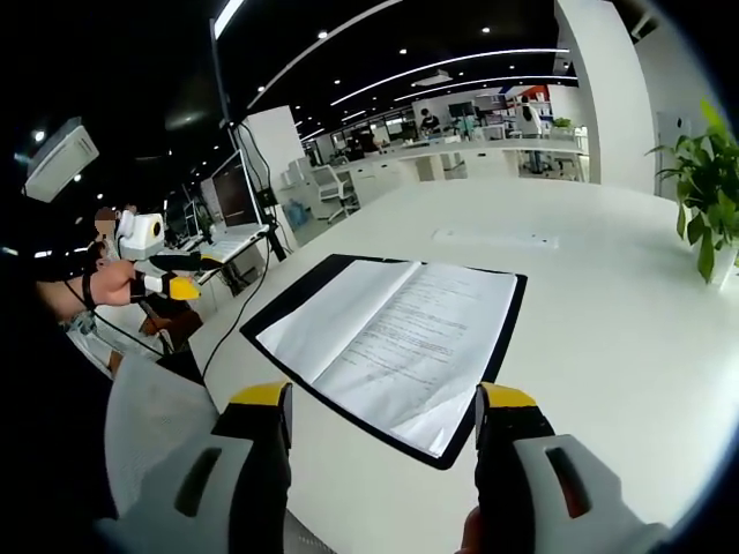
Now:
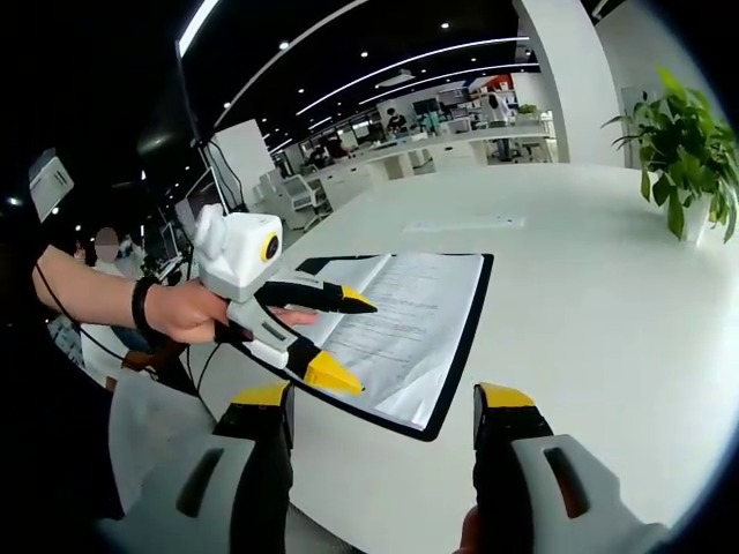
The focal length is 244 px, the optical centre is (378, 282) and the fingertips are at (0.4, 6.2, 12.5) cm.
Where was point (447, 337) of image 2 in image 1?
[474, 362]
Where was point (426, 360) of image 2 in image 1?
[450, 385]
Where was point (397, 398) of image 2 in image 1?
[417, 423]
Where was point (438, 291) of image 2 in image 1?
[468, 309]
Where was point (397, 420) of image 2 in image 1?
[414, 445]
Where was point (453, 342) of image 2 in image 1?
[480, 367]
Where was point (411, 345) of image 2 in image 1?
[436, 366]
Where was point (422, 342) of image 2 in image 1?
[448, 364]
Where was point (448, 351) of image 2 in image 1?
[474, 377]
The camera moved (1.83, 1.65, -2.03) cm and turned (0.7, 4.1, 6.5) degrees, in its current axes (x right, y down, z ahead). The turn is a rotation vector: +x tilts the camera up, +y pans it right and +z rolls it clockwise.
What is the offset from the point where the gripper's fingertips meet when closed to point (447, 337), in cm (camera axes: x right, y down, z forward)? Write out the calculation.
Match in image 1: (474, 362)
Lens distortion: too large to triangulate
Depth by eye ~ 27.9 cm
Right of the camera ~ 8.2 cm
Down from the camera ~ 6.6 cm
From the fingertips = (right, down, depth) - fingertips = (8.2, 6.6, 27.9) - (0.4, 6.2, 12.5) = (7.8, 0.4, 15.4) cm
Would closing now pinch that exact spot? no
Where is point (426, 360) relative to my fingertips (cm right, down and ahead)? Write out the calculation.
Match in image 1: (450, 385)
Lens distortion: too large to triangulate
Depth by eye ~ 25.9 cm
Right of the camera ~ 5.3 cm
Down from the camera ~ 8.8 cm
From the fingertips = (right, down, depth) - fingertips = (5.3, 8.8, 25.9) - (0.4, 6.2, 12.5) = (4.9, 2.6, 13.4) cm
Would closing now pinch that exact spot? no
